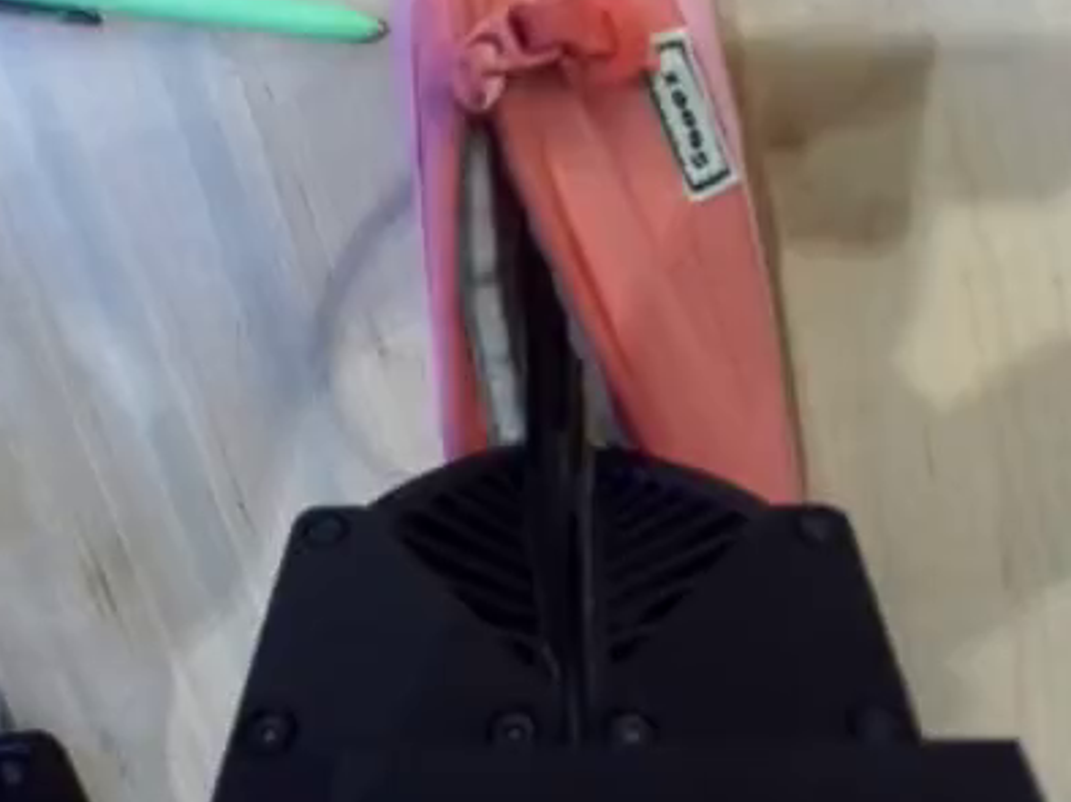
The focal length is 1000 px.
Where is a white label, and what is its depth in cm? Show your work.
Location: (675, 82)
Edge pixels: (659, 35), (716, 194)
Span in the image = sqrt((716 - 659)**2 + (194 - 35)**2) = 169 px
Actual span ~ 3.7 cm
Depth = focal length * actual span / span in the image = 1000 * 3.7 / 169 = 21.9 cm
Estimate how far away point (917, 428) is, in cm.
27.9
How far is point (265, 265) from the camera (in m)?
0.298
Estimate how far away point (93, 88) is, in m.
0.289
